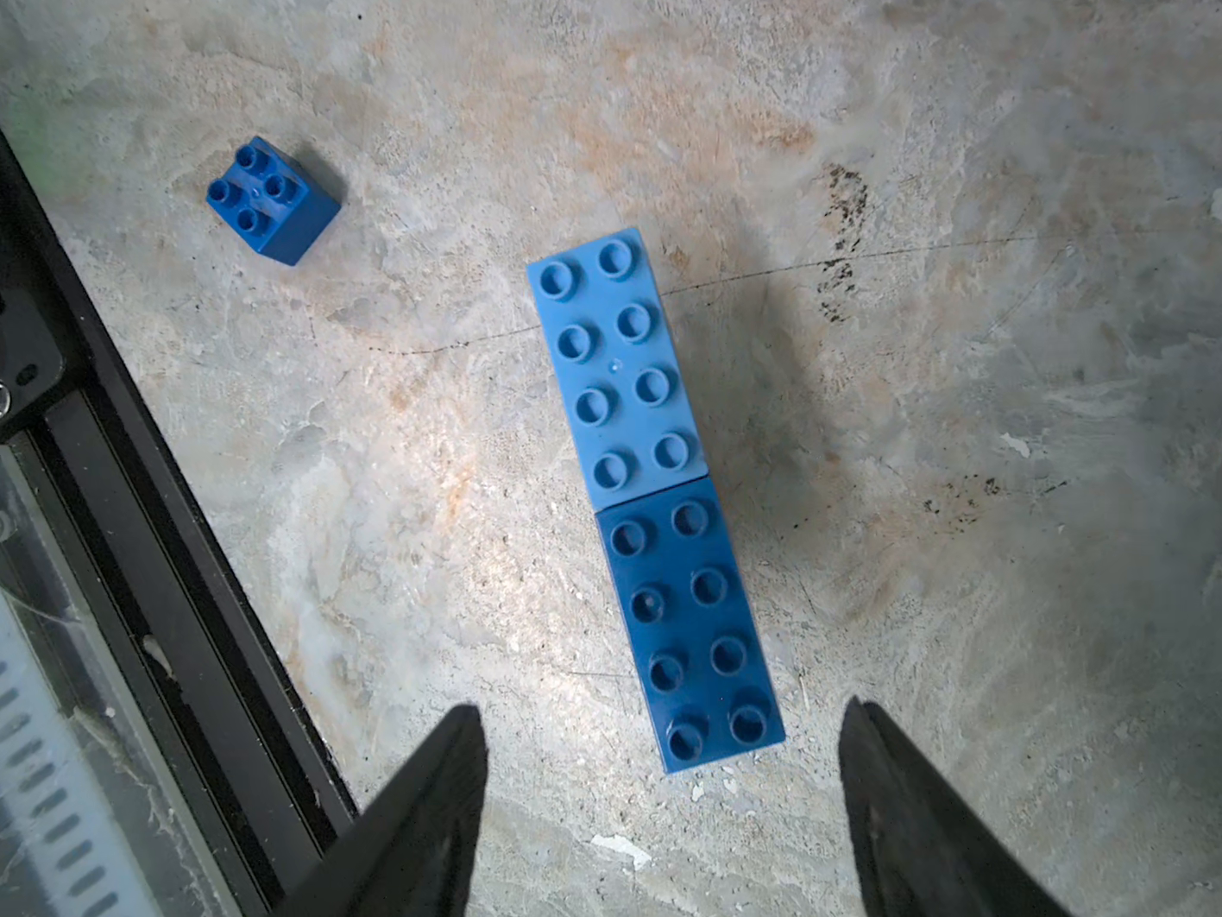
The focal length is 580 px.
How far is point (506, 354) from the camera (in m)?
0.233
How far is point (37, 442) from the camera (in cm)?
25.0
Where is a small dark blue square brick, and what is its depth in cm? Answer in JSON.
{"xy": [274, 200], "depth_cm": 22.0}
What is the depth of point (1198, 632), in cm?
20.7
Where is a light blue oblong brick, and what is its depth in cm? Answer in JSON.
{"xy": [620, 360], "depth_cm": 14.9}
